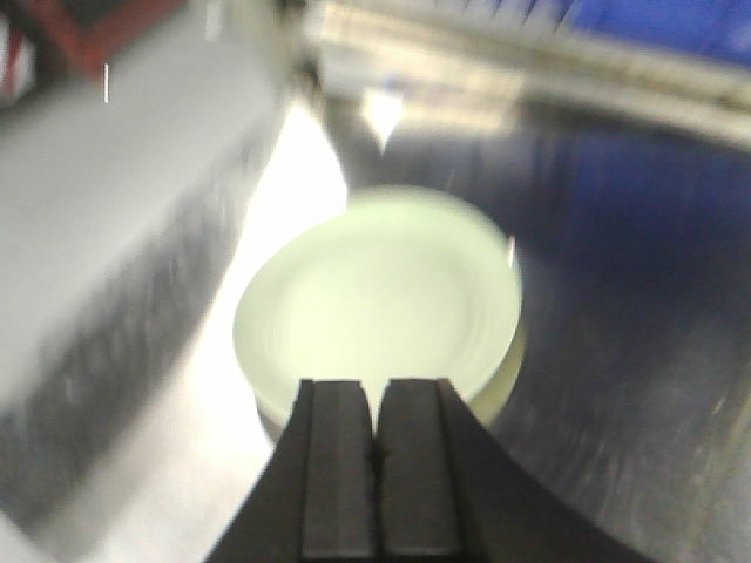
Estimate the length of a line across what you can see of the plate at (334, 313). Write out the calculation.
Real span ≈ 21.9 cm
Edges: (233, 321), (521, 301)
Apparent span = √((521 − 233)² + (321 − 301)²) = 289 px
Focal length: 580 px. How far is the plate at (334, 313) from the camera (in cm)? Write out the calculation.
Distance = focal length × real span ÷ apparent span = 580 × 21.9 ÷ 289 = 44.0 cm
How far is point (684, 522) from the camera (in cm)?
33.1
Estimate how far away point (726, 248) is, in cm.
44.7
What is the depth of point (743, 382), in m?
0.374
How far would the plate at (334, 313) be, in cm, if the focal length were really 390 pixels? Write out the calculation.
Distance = focal length × real span ÷ apparent span = 390 × 21.9 ÷ 289 = 29.6 cm
